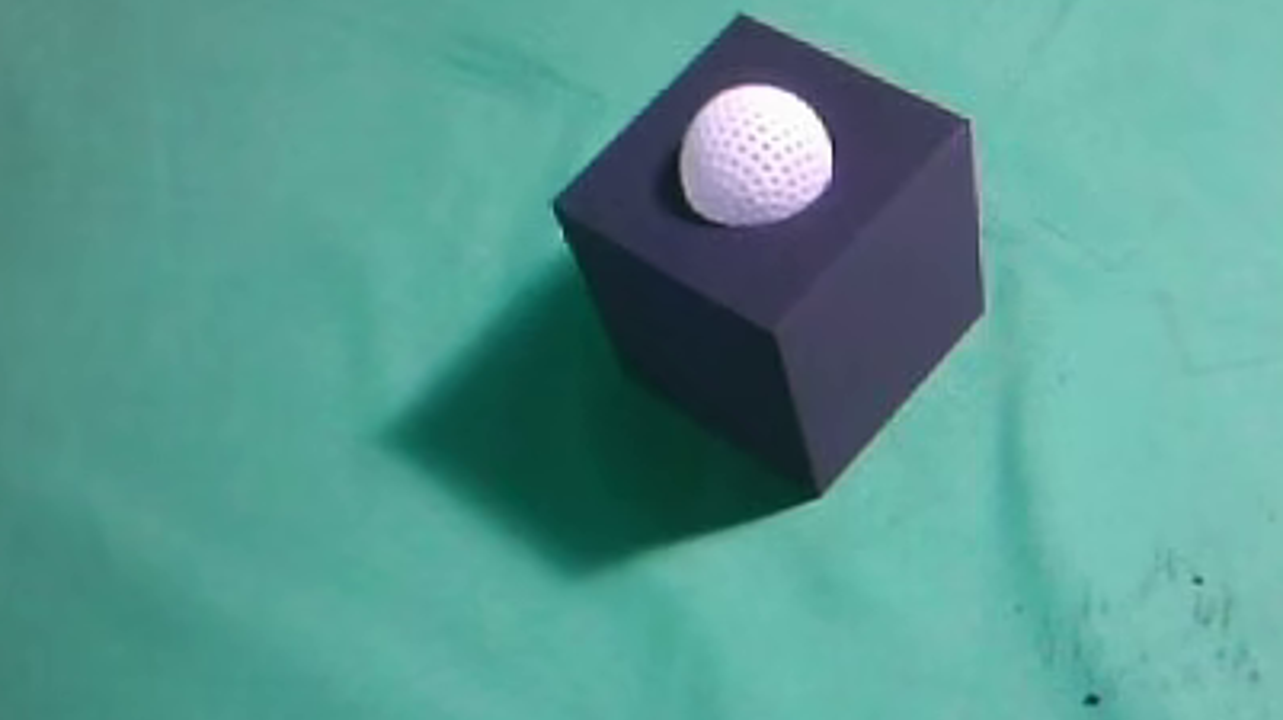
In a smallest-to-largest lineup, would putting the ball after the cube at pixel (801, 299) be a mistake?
yes

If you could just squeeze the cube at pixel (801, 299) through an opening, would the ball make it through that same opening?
yes

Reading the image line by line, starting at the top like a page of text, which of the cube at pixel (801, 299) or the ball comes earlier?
the ball

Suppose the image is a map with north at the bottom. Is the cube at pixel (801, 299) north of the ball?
yes

